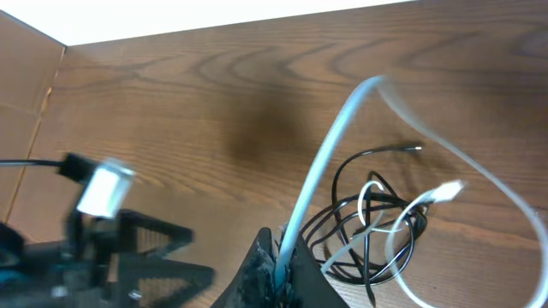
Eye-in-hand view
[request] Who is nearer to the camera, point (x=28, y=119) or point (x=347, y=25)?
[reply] Closer: point (x=347, y=25)
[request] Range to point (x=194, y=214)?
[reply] 502 mm from the camera.
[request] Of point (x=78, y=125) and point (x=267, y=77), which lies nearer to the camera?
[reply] Point (x=267, y=77) is closest.
